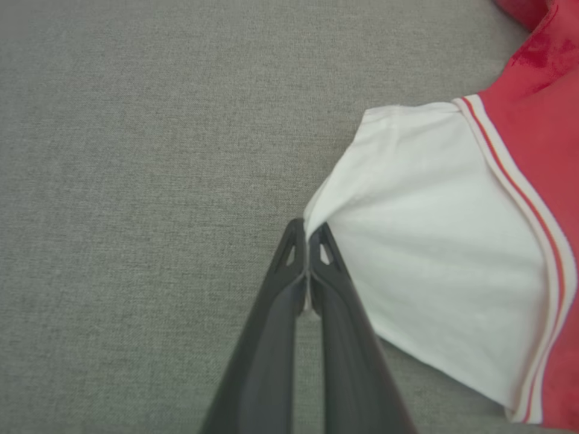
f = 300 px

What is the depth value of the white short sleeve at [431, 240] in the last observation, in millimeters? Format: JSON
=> {"answer_mm": 137}
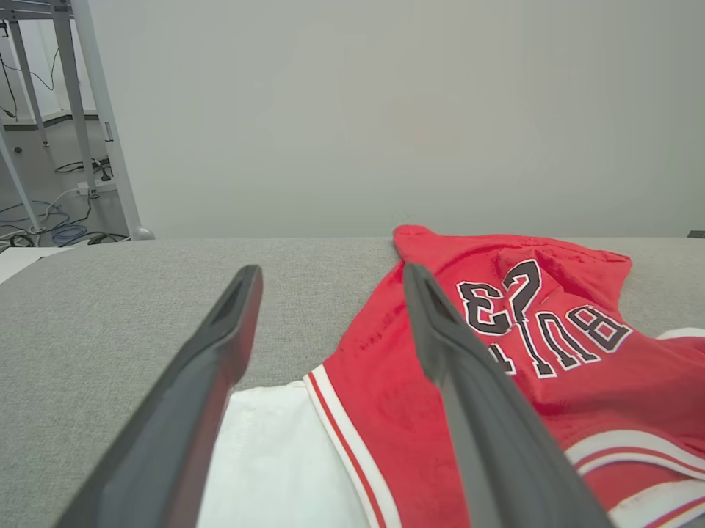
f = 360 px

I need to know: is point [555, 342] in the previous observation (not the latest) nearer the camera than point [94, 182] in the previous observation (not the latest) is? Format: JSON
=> {"answer": true}
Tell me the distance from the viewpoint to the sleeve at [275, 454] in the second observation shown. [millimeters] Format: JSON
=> {"answer_mm": 218}
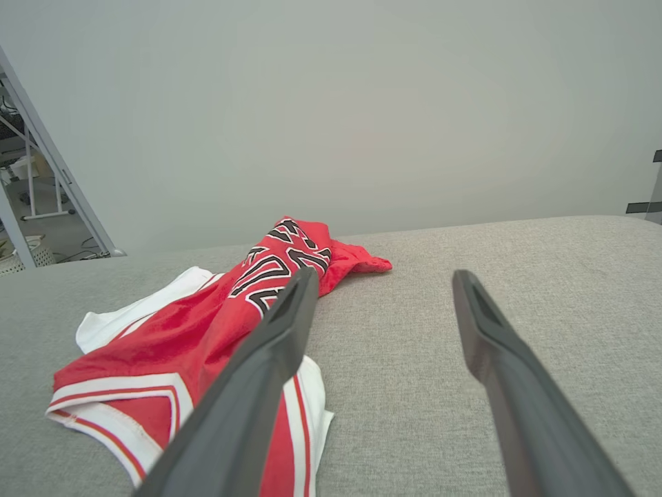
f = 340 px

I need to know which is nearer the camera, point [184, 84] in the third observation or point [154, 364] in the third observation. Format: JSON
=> {"answer": "point [154, 364] in the third observation"}
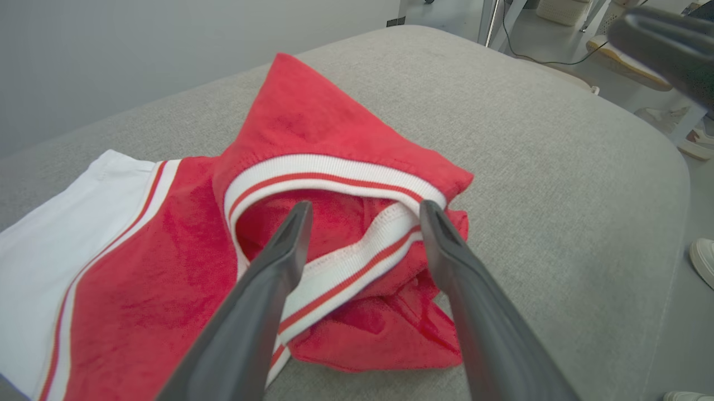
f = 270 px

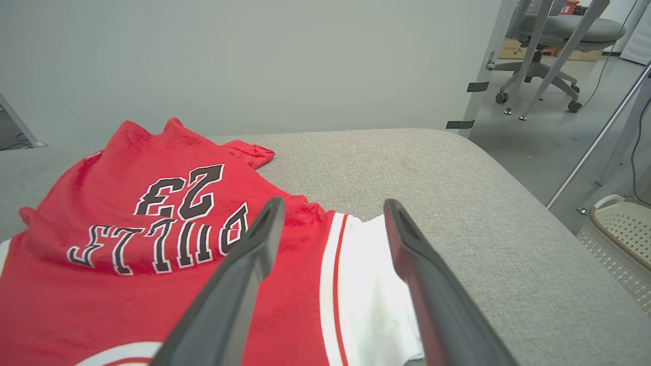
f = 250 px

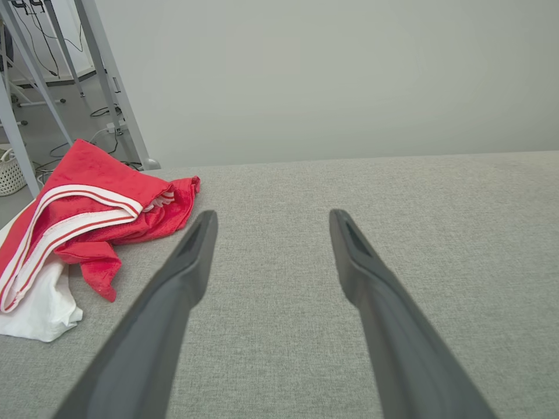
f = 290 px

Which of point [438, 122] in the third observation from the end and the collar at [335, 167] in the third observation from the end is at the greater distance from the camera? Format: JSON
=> {"answer": "point [438, 122] in the third observation from the end"}
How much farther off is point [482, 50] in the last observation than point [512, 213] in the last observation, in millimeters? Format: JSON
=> {"answer_mm": 202}
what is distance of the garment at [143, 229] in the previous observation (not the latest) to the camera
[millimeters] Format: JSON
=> {"answer_mm": 232}
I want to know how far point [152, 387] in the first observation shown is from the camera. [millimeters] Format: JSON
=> {"answer_mm": 127}
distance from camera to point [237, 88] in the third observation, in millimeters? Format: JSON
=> {"answer_mm": 606}
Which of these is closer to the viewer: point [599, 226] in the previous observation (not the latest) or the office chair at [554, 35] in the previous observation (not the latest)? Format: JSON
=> {"answer": "point [599, 226] in the previous observation (not the latest)"}
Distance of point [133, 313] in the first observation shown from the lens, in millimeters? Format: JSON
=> {"answer_mm": 137}
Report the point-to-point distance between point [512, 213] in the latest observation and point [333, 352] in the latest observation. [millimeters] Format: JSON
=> {"answer_mm": 268}
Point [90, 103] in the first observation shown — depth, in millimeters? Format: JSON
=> {"answer_mm": 183}
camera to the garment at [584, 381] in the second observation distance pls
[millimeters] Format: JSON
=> {"answer_mm": 249}
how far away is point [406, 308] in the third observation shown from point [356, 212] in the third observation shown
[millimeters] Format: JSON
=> {"answer_mm": 389}
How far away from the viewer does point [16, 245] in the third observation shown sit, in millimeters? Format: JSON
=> {"answer_mm": 1185}
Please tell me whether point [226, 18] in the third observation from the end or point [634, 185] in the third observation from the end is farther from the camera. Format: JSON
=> {"answer": "point [226, 18] in the third observation from the end"}
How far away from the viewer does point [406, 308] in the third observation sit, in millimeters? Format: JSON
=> {"answer_mm": 306}
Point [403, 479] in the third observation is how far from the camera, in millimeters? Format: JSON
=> {"answer_mm": 188}
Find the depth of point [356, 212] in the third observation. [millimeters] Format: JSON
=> {"answer_mm": 673}
